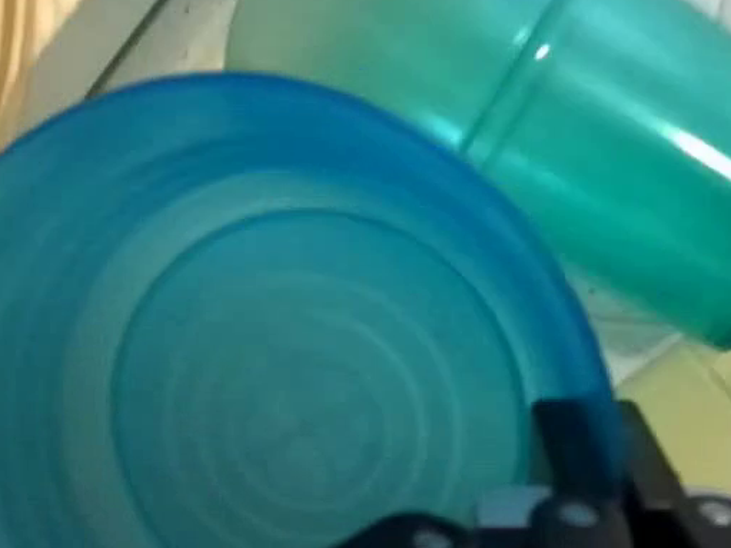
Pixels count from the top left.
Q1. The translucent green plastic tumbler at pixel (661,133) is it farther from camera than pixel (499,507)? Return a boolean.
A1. true

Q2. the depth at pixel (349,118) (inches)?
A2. about 6.0 in

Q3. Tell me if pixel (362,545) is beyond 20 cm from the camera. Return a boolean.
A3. false

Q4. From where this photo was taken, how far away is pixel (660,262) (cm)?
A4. about 24.7 cm

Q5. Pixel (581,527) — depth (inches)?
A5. about 4.8 in

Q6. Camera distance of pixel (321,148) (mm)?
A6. about 160 mm

